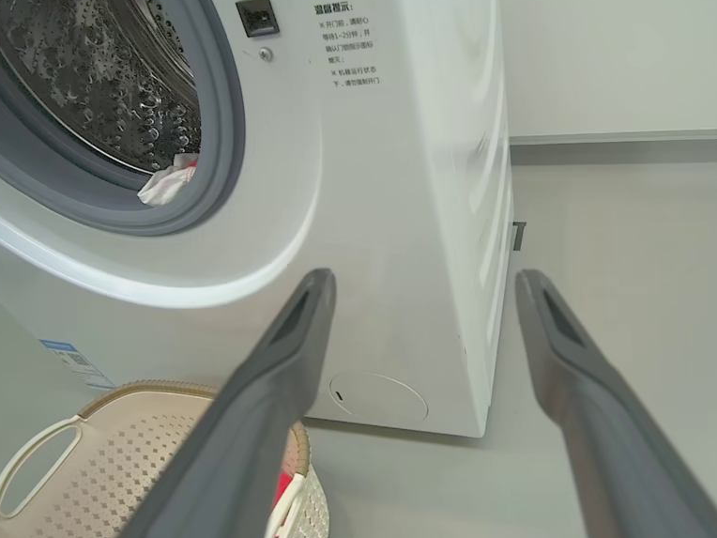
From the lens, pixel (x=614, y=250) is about 683 millimetres away.
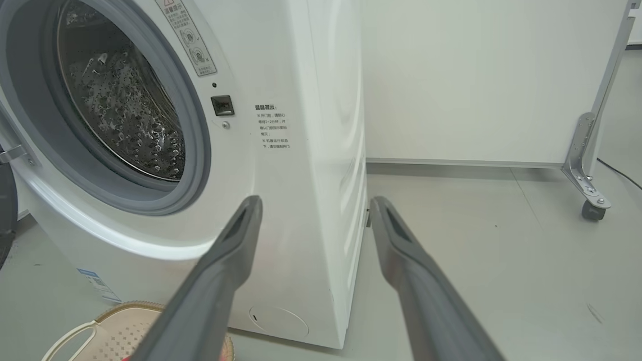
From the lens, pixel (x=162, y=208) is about 380 millimetres away.
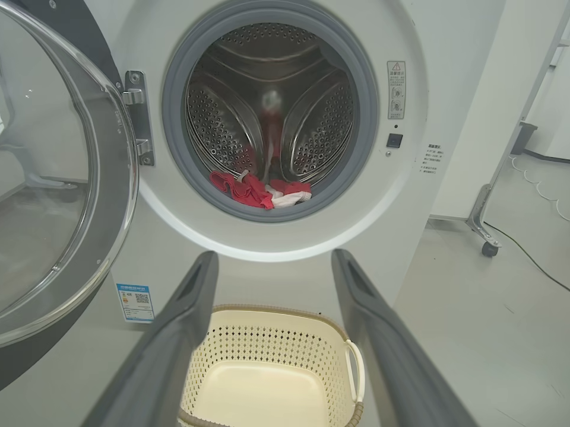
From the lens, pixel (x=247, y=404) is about 468 millimetres away.
